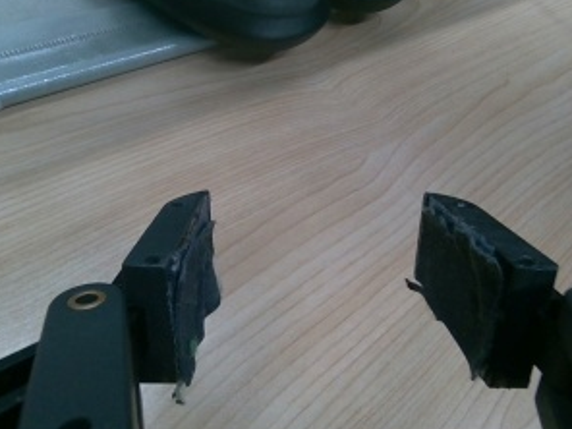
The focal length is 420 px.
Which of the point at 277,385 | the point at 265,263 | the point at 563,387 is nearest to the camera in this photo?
the point at 563,387

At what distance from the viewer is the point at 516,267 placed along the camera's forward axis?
0.069 metres

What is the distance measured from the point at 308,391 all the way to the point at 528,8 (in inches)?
15.65

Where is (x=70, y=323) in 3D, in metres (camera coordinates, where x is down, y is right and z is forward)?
(0.017, -0.033, 0.062)

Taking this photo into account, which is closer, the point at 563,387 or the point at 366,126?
the point at 563,387

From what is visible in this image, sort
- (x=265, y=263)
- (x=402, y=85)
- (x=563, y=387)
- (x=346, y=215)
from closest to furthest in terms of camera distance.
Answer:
1. (x=563, y=387)
2. (x=265, y=263)
3. (x=346, y=215)
4. (x=402, y=85)

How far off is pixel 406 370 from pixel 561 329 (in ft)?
0.362

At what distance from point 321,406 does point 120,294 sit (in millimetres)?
109

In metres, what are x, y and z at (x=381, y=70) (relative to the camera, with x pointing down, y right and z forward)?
(-0.093, 0.061, 0.272)

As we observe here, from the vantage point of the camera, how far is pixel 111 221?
6.63 inches

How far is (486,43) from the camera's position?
1.072 ft

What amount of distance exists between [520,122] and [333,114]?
0.138m

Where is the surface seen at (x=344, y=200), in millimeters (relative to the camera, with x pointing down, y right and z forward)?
(-7, 29, 207)

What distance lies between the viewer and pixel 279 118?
22.5 centimetres

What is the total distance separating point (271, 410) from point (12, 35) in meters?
0.210

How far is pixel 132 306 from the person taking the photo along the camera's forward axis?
71mm

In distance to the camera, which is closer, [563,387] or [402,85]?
[563,387]

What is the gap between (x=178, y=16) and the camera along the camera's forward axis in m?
0.215

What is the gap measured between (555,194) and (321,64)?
0.527 feet

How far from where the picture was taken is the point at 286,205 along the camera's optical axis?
19.6 cm

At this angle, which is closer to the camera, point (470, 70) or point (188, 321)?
point (188, 321)

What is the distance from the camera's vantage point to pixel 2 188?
0.163 metres

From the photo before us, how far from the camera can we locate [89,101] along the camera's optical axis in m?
0.197
